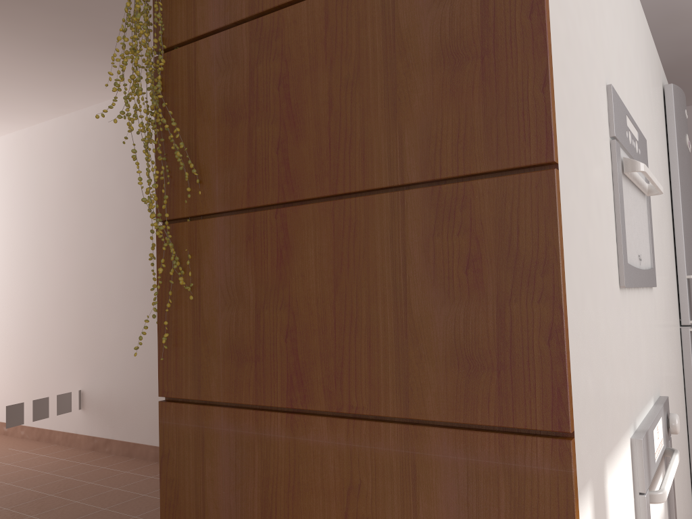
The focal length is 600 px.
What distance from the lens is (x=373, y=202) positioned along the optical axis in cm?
107

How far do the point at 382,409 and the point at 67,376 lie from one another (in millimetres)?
4082

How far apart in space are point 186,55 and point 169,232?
15.8 inches

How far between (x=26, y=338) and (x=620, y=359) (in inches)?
187

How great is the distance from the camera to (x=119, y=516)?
9.50 ft

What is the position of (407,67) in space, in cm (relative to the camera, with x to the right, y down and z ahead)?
(11, -33, 104)

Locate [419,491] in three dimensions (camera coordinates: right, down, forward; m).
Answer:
(0.12, 0.39, 1.00)

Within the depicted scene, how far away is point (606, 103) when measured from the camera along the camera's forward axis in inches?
52.2

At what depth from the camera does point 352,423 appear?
42.3 inches

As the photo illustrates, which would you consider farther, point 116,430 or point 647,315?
point 116,430

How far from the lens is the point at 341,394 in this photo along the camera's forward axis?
109 cm

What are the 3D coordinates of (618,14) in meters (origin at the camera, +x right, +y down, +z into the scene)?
(0.72, -0.65, 1.59)

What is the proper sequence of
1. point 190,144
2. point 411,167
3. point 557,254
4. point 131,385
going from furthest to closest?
point 131,385 > point 190,144 > point 411,167 > point 557,254

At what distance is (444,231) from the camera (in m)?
0.99

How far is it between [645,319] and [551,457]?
0.91 m

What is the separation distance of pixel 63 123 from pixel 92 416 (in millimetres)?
2226

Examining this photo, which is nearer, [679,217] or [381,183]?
[381,183]

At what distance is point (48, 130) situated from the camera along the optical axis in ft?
15.5

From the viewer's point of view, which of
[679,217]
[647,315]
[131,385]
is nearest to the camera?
[647,315]

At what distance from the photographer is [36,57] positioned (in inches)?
139

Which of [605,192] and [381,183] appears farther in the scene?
[605,192]

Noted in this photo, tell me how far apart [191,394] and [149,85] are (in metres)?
3.28

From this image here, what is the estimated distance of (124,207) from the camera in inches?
164
